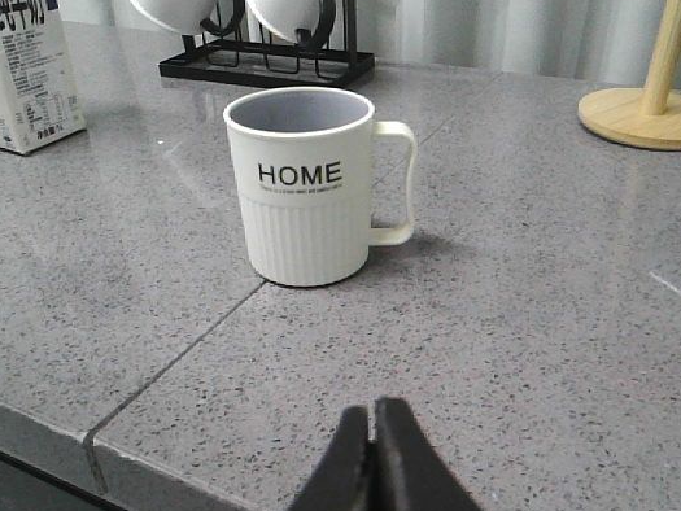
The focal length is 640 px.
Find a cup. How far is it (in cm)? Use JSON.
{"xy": [300, 140], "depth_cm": 32.3}
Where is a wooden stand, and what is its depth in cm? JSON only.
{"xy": [658, 118], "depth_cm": 57.6}
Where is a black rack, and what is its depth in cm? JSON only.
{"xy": [234, 60], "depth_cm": 77.5}
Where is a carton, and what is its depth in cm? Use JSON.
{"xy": [14, 90], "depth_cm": 52.1}
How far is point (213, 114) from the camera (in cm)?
63.0
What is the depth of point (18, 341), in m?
0.340
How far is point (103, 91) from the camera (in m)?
0.689
